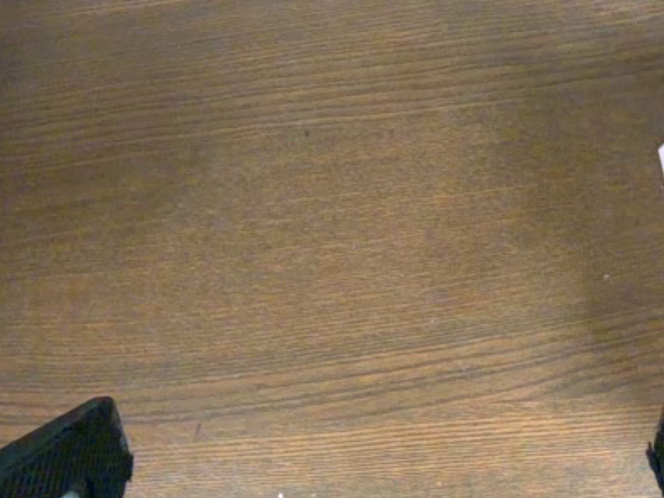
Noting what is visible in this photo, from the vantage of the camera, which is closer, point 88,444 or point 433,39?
point 88,444

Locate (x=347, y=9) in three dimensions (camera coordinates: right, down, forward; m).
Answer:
(0.010, -0.155, 0.350)

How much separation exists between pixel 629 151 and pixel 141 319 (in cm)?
30.3

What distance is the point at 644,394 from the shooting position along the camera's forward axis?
27.1 centimetres

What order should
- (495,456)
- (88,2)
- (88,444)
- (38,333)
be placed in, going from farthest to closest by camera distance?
(88,2)
(38,333)
(495,456)
(88,444)

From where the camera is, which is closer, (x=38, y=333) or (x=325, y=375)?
(x=325, y=375)

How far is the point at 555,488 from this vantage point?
27.4 centimetres

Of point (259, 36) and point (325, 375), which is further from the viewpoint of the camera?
point (259, 36)

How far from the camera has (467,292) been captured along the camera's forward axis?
0.989ft

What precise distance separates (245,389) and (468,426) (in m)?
0.126

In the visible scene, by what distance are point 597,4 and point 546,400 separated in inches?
9.36

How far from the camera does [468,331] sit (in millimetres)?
298

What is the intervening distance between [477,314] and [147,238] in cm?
20.4

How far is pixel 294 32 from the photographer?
35.5cm

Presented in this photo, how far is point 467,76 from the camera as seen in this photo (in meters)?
0.323

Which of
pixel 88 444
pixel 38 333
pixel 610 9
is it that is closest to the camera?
pixel 88 444

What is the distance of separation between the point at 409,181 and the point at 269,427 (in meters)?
0.161

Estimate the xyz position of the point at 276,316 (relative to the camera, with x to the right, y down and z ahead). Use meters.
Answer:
(-0.031, 0.039, 0.324)

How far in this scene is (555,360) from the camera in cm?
28.5

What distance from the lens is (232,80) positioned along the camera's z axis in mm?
359

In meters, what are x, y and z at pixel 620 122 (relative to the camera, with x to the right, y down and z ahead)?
(0.167, -0.073, 0.298)

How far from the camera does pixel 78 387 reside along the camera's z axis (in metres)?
0.344

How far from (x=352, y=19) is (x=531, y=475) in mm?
289
